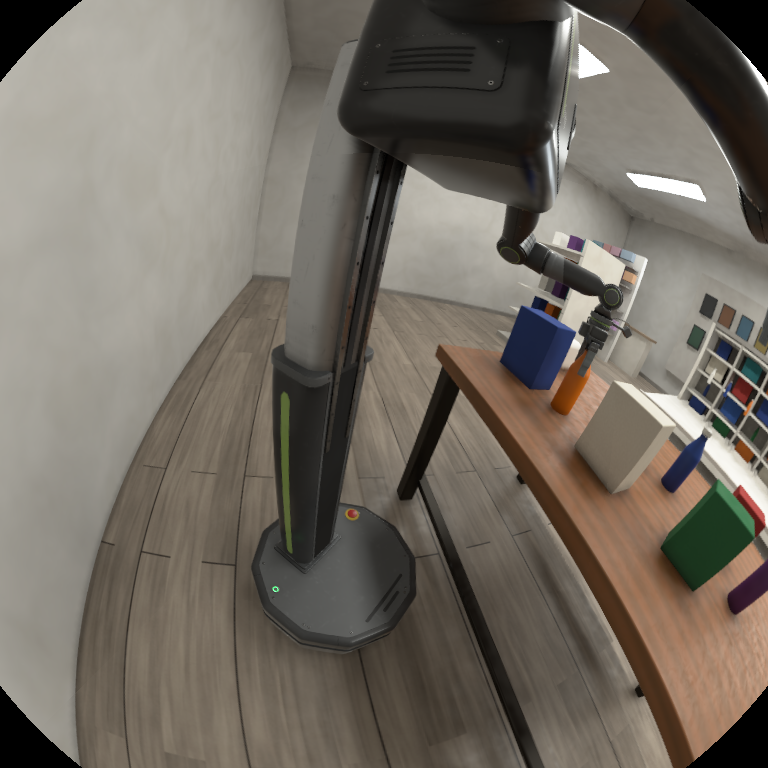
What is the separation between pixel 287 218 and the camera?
379.9 centimetres

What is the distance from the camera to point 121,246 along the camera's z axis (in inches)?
32.05

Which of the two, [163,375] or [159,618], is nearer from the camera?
[159,618]

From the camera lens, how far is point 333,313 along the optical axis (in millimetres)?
373

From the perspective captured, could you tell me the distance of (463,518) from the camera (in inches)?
51.39

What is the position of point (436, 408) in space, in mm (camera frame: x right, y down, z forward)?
(190, 89, 1052)

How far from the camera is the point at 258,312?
9.758 feet

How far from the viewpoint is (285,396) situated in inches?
17.25

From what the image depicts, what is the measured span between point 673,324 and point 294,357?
24.577 ft

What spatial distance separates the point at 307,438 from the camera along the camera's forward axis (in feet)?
1.517

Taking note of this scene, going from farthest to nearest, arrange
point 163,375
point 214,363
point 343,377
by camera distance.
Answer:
point 214,363, point 163,375, point 343,377

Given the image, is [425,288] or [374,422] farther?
[425,288]

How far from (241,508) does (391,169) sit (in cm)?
129.4

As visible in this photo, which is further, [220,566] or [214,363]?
[214,363]

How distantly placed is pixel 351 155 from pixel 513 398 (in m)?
0.719

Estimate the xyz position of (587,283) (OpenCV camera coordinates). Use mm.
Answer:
(510, -252, 586)

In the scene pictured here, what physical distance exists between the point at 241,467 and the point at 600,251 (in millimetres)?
3928

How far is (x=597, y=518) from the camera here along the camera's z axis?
0.430 metres

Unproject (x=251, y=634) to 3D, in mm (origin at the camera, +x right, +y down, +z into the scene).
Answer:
(-446, 842, 664)

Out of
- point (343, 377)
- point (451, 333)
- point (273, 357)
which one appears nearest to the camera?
point (273, 357)

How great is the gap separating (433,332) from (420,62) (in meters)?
3.465

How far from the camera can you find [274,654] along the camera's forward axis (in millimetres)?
626

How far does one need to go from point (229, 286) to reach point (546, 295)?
3.908m
